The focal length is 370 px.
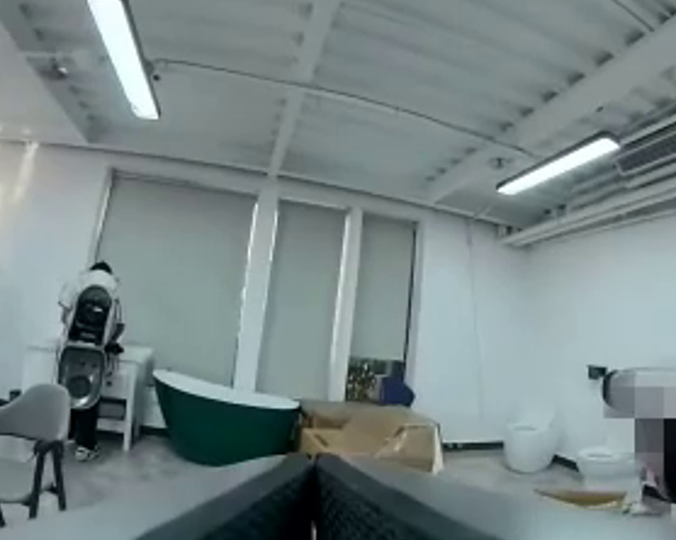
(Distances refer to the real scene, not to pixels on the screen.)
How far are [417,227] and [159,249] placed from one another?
278.8 cm

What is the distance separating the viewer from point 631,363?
114.49 inches

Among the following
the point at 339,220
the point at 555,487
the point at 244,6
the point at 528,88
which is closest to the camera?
the point at 244,6

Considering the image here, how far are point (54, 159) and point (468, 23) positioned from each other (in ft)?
12.513

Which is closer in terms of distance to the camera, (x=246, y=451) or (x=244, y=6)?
(x=244, y=6)

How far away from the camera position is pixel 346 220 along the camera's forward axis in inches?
156.17

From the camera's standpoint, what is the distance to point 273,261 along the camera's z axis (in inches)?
144.92

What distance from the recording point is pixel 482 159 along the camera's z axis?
3.029m

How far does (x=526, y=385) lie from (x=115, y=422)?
14.153ft

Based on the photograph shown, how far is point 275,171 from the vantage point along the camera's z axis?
346.5 cm

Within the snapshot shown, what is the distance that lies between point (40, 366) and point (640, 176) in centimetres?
509.2

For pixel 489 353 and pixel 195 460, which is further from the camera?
pixel 489 353

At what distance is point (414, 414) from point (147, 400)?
2.349 metres

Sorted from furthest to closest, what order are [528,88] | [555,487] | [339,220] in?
1. [339,220]
2. [555,487]
3. [528,88]

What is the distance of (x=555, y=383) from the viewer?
145.32 inches

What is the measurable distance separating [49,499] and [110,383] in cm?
111.3

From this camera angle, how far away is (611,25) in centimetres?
154.5

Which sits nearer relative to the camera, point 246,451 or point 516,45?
point 516,45

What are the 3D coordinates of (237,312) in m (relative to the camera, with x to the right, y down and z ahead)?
(-0.990, 0.422, 3.516)

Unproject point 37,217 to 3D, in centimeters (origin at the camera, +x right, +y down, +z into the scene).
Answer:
(-291.0, -52.2, 291.5)

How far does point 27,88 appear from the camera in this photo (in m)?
2.322

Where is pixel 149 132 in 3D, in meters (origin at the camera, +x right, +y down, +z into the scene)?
(-1.794, -1.336, 3.151)

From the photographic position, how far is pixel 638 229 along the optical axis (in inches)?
119.41
